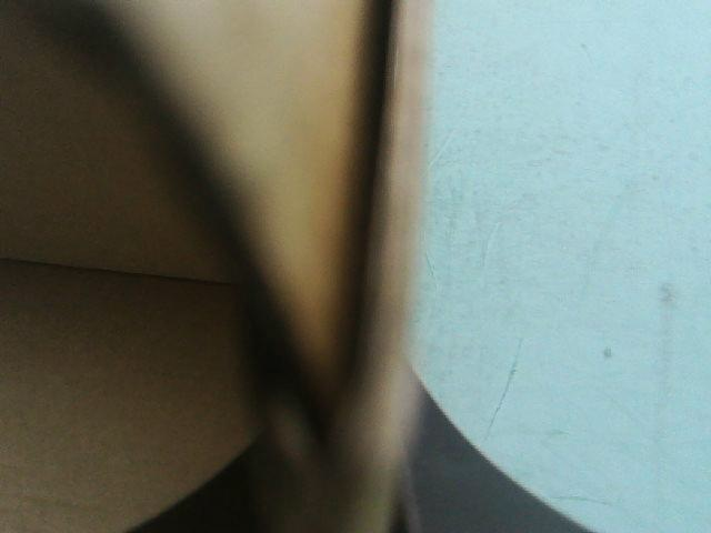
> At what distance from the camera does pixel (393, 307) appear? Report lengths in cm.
22.7 cm
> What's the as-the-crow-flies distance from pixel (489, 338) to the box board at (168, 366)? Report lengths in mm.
126 mm
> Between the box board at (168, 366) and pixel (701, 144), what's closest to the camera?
The box board at (168, 366)
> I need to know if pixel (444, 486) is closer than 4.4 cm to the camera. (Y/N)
N
